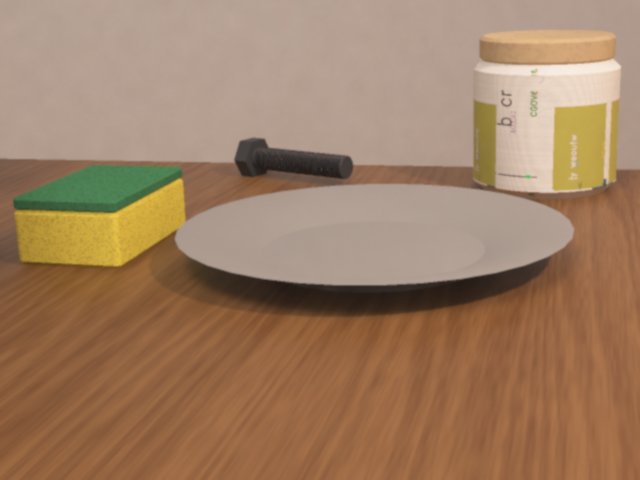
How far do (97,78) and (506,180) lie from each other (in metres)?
2.680

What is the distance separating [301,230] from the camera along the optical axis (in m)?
0.558

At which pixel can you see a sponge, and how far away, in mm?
(99, 215), 507 mm

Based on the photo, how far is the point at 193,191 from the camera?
68.1 cm

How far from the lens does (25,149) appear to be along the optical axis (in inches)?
125.48

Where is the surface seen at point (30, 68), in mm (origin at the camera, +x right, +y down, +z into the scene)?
(-871, -516, 3126)

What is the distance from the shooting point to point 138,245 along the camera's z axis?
20.86 inches

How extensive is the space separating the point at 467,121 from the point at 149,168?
2773mm

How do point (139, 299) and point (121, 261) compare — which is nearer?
point (139, 299)

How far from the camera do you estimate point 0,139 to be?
317.3cm

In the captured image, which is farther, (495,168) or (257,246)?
(495,168)

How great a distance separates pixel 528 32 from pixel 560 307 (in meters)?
0.275

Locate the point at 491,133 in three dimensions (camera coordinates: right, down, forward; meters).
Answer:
(0.104, -0.065, 0.630)

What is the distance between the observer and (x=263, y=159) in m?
0.709

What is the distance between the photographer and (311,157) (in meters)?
0.689

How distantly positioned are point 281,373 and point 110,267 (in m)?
0.167

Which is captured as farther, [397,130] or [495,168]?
[397,130]

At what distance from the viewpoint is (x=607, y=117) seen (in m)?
0.619

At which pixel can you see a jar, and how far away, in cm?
[546,113], 60.7 cm
